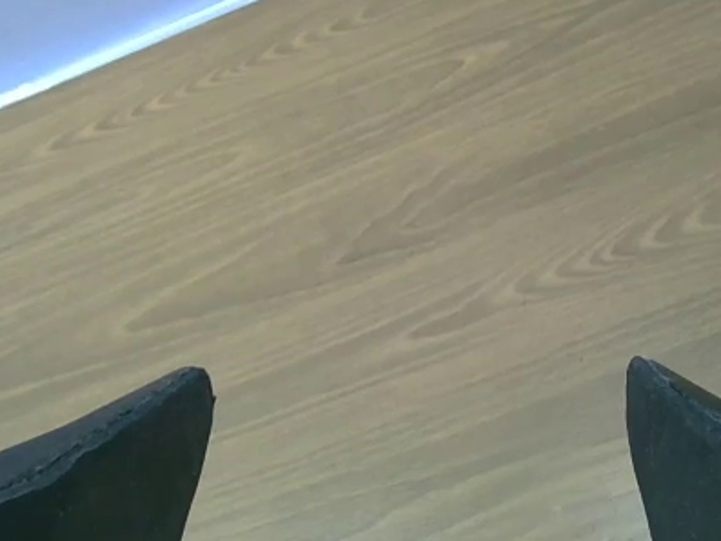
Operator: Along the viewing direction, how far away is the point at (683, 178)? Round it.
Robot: approximately 0.34 meters
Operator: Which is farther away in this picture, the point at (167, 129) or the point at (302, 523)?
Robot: the point at (167, 129)
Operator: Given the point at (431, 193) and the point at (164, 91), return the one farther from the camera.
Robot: the point at (164, 91)
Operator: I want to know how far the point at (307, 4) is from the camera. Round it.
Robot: approximately 0.51 meters
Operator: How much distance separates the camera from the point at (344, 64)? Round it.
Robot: approximately 0.47 meters
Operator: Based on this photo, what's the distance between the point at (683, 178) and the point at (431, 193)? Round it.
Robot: approximately 0.13 meters
